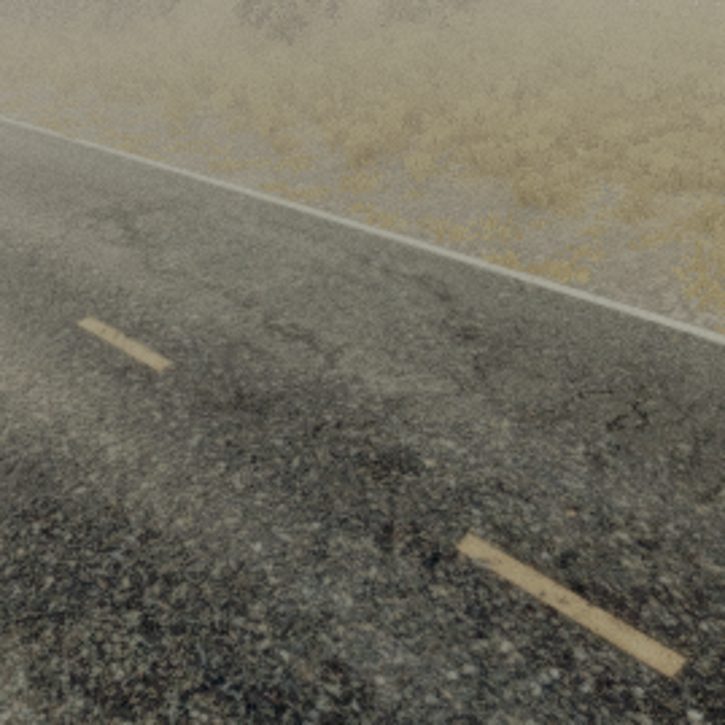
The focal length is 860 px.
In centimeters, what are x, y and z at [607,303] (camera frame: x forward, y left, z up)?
(907, -266, 66)

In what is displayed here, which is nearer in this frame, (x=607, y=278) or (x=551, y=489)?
(x=551, y=489)

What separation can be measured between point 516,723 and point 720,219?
7076 mm

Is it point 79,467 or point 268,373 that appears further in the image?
point 268,373

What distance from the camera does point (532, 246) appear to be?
10.8 m

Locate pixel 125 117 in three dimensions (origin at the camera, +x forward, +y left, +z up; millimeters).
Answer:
(18374, 4942, 5241)

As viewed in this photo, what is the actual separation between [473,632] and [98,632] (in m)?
2.67

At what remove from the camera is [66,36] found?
2471 centimetres

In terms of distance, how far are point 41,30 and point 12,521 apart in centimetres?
2418

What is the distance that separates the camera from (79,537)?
23.8 ft

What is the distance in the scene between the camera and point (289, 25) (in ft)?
70.5

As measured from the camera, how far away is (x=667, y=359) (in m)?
8.00

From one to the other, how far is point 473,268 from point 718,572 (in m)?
5.18

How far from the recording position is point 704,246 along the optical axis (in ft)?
33.1

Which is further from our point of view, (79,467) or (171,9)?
(171,9)

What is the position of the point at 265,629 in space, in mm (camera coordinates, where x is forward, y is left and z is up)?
(6128, 639, -1810)

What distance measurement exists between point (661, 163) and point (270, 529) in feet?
25.5

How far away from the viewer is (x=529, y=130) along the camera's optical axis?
13.0 m

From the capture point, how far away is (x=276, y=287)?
407 inches

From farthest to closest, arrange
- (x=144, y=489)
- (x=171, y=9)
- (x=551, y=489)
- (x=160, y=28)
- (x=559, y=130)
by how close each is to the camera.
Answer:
(x=171, y=9) → (x=160, y=28) → (x=559, y=130) → (x=144, y=489) → (x=551, y=489)

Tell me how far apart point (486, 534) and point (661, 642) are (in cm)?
148

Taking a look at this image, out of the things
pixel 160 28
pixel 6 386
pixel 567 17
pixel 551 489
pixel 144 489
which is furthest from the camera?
pixel 160 28

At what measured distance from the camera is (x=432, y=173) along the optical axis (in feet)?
43.6
